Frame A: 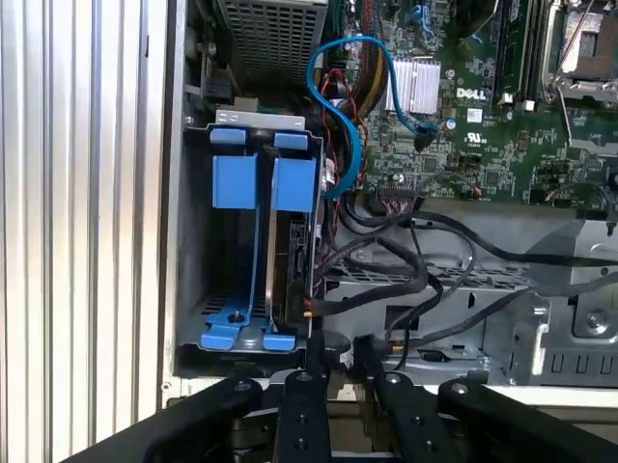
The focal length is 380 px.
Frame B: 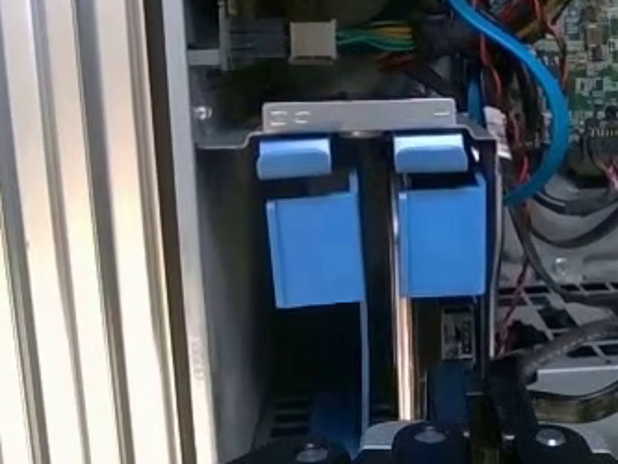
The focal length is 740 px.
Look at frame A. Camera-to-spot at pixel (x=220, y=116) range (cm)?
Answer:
The spot at pixel (x=220, y=116) sits 18.8 cm from the camera.
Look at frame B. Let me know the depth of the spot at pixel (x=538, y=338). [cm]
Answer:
Relative to the camera, the spot at pixel (x=538, y=338) sits at a depth of 26.1 cm.
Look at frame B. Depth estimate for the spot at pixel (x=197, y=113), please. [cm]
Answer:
The distance between the camera and the spot at pixel (x=197, y=113) comes out to 16.1 cm.
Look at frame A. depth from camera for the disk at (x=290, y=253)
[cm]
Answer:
The depth of the disk at (x=290, y=253) is 20.2 cm.
